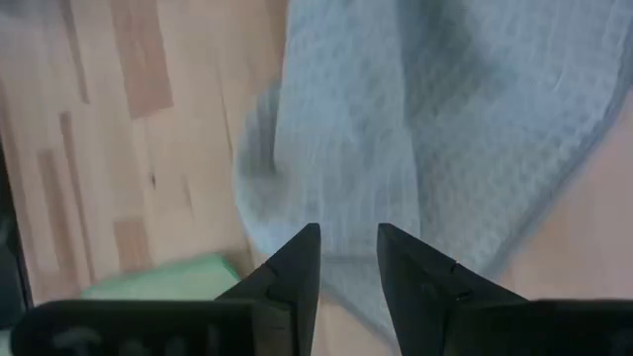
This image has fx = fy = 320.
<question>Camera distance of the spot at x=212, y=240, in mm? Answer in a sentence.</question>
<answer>The distance between the lens and the spot at x=212, y=240 is 226 mm.</answer>
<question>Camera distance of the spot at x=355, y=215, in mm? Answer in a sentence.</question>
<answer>The distance between the lens and the spot at x=355, y=215 is 174 mm.</answer>
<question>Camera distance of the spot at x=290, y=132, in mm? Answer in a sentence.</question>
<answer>The distance between the lens and the spot at x=290, y=132 is 177 mm.</answer>
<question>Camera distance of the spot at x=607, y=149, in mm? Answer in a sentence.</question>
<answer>The distance between the lens and the spot at x=607, y=149 is 137 mm.</answer>
